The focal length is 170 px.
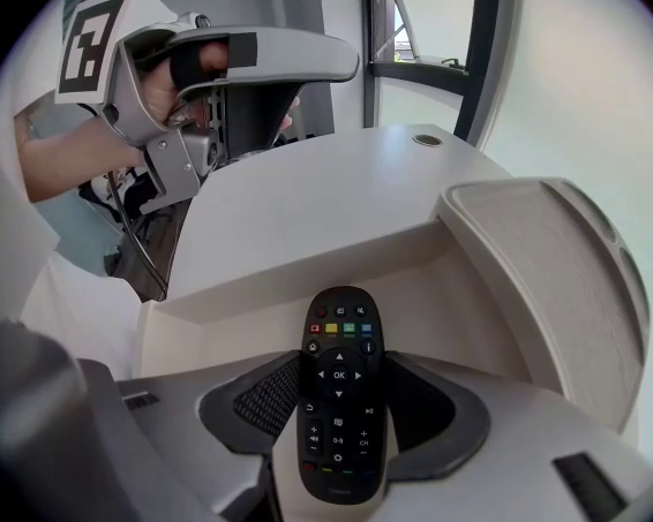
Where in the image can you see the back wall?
(306,270)

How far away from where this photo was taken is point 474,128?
1.385 feet

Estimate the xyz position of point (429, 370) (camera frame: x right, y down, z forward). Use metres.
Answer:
(0.044, 0.048, 0.060)

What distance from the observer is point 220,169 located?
34.6cm

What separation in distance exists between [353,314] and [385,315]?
2.67 inches

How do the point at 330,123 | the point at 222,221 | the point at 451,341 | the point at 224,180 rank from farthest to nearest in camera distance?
1. the point at 330,123
2. the point at 224,180
3. the point at 222,221
4. the point at 451,341

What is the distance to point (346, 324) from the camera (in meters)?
0.100

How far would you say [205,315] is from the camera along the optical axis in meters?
0.170

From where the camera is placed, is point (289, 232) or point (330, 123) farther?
point (330, 123)

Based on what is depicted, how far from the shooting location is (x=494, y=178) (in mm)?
210

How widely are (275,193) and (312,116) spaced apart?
6.692 ft

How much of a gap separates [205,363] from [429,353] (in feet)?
0.750

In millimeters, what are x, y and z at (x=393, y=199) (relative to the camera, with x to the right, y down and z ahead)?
(84, -78, 204)

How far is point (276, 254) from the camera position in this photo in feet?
0.613

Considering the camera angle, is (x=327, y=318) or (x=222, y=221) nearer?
(x=327, y=318)

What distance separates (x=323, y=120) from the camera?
4.350 feet

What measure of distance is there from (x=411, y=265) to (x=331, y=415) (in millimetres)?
153

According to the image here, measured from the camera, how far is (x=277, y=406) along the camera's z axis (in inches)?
2.80
